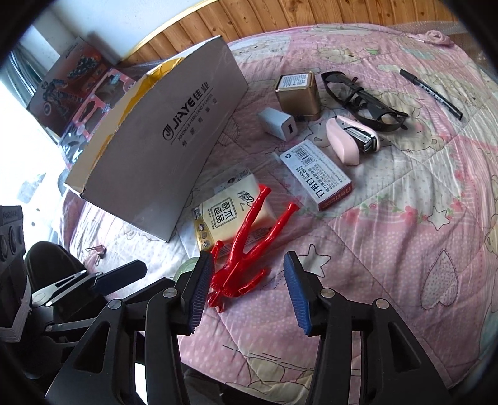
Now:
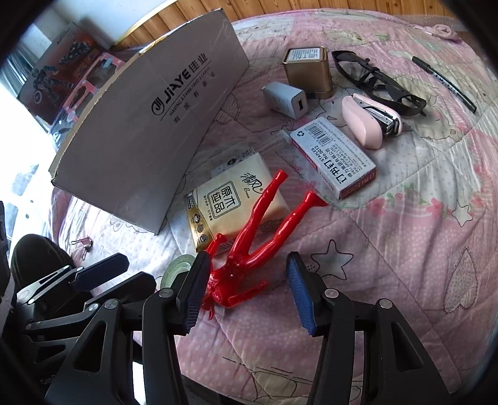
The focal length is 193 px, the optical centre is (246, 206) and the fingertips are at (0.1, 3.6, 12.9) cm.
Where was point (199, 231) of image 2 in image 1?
[203, 238]
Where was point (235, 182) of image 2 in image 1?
[233, 198]
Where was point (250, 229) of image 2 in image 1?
[244, 236]
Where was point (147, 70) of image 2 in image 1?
[158, 100]
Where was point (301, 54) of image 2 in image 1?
[291, 80]
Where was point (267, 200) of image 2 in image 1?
[256, 210]
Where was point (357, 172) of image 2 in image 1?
[334, 187]
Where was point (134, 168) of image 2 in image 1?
[149, 185]
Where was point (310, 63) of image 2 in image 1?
[298, 90]
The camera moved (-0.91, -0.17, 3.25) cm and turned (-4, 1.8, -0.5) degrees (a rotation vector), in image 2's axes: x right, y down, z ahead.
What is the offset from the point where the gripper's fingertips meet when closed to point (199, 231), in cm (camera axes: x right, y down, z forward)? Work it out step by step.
In image 1: (203, 238)
Lens distortion: small
Corrected for the turn = (203, 238) rotated by (4, -1.8, 0.5) degrees = (197, 224)
Parallax in y = 224 − 231 = -7 px, too small to triangulate
Depth ≈ 13.8 cm
Right of the camera = (x − centre x) × depth ÷ focal length = (199 − 246) × 13.8 ÷ 193 = -3.4 cm
Down from the camera = (y − centre y) × depth ÷ focal length = (231 − 206) × 13.8 ÷ 193 = 1.8 cm
From the fingertips = (right, down, depth) − fingertips = (-3.4, 1.8, 13.8) − (0.1, 3.6, 12.9) = (-3.5, -1.8, 0.9) cm
Would the fingertips close on that exact spot? maybe
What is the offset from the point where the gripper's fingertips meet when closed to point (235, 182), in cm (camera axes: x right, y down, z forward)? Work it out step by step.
In image 1: (233, 198)
Lens distortion: small
Corrected for the turn = (233, 198) rotated by (4, -1.8, 0.5) degrees = (227, 184)
Parallax in x = 227 − 235 = -8 px, too small to triangulate
Depth ≈ 14.3 cm
Right of the camera = (x − centre x) × depth ÷ focal length = (235 − 246) × 14.3 ÷ 193 = -0.8 cm
Down from the camera = (y − centre y) × depth ÷ focal length = (182 − 206) × 14.3 ÷ 193 = -1.8 cm
From the fingertips = (right, down, depth) − fingertips = (-0.8, -1.8, 14.3) − (0.1, 3.6, 12.9) = (-0.9, -5.4, 1.4) cm
Would the fingertips close on that exact spot? no
